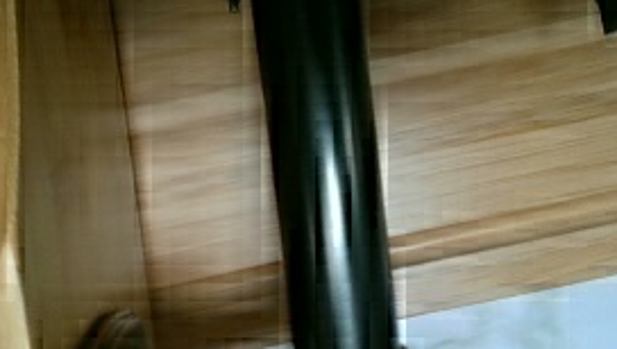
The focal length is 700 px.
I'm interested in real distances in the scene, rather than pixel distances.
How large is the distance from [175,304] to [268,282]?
0.095 ft

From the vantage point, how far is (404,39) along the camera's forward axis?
208 mm

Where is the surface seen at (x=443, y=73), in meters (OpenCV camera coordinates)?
(0.040, -0.030, 0.210)

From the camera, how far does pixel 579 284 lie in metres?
0.231

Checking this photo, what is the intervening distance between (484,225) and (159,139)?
101 mm

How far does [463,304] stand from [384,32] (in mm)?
87

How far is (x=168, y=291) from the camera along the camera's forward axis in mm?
211

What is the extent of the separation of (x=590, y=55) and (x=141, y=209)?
0.142 meters

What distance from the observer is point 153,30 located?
8.00 inches

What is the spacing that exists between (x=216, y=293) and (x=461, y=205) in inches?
3.11

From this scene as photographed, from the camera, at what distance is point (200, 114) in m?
0.206

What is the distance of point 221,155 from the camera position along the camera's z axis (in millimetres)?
208

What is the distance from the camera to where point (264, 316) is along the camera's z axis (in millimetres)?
213

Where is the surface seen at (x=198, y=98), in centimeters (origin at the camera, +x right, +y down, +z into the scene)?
(-3.3, -2.3, 20.6)

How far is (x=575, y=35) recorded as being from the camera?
0.211m

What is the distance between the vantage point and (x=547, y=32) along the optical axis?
0.211 metres

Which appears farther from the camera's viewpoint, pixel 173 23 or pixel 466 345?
pixel 466 345

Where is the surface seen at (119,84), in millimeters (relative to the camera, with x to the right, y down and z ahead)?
(-54, -26, 198)

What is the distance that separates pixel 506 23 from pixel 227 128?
89mm
